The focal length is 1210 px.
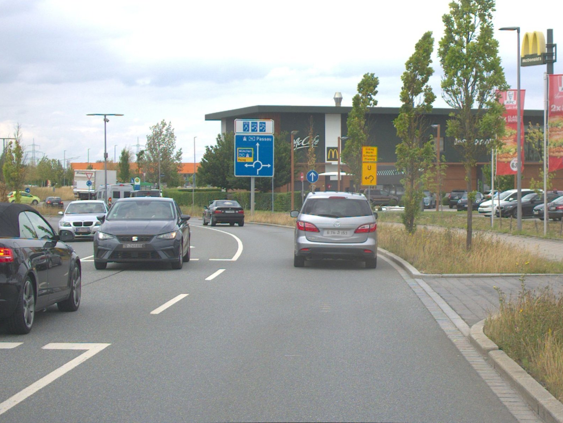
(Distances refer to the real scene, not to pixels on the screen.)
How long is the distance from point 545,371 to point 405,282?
1181cm

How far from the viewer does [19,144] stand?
76579 millimetres

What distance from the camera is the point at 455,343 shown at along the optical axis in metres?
12.7

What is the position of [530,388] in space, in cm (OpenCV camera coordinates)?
(191, 134, 920)

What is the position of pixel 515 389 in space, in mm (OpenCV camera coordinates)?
(1883, 1420, 9670)

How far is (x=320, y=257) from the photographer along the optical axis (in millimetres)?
24348

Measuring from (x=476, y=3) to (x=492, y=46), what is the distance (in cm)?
104

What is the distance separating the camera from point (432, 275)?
2202cm

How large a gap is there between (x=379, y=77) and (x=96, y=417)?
41032mm

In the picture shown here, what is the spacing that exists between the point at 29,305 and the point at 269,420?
5.10m

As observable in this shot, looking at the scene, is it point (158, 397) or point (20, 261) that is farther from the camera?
point (20, 261)

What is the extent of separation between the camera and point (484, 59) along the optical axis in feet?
86.2

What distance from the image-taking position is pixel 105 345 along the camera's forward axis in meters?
12.1

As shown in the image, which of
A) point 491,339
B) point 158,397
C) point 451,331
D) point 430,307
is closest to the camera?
point 158,397

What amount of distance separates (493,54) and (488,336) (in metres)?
14.6

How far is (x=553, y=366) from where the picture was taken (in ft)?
32.0

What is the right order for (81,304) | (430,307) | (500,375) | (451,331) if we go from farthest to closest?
(430,307) > (81,304) > (451,331) > (500,375)

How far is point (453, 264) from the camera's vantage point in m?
24.2

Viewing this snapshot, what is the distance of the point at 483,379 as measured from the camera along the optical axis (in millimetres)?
10198

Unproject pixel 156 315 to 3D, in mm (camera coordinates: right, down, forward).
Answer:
(-1565, 1293, 15117)

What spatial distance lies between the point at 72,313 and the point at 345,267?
11.3m

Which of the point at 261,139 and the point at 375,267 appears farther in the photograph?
the point at 261,139

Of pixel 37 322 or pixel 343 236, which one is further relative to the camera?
pixel 343 236
